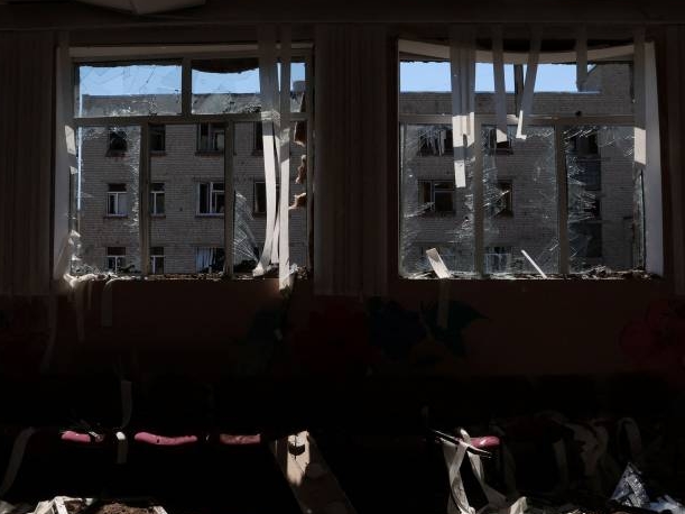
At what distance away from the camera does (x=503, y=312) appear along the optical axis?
222 inches

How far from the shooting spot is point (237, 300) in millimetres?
5603

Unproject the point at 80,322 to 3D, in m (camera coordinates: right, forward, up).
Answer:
(-1.91, 5.62, -0.48)

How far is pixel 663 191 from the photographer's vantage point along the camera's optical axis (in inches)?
227

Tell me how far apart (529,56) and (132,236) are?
3.20m

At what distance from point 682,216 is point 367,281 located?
2249 millimetres

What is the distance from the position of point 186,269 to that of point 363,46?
2091 millimetres

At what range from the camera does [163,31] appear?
5722 mm

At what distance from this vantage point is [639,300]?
5700 millimetres

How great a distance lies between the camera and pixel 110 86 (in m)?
5.95

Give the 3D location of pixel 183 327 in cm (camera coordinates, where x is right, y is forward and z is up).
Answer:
(-115, 562, -51)

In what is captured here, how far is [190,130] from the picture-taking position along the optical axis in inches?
232

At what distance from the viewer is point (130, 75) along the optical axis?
5975 millimetres

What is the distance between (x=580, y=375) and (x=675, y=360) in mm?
764

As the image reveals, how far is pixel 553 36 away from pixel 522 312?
2.01 metres

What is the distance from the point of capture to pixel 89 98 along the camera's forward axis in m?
5.93

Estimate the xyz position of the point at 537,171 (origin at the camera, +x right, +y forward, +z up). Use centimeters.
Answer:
(144, 593, 64)

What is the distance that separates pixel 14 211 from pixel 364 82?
8.92ft
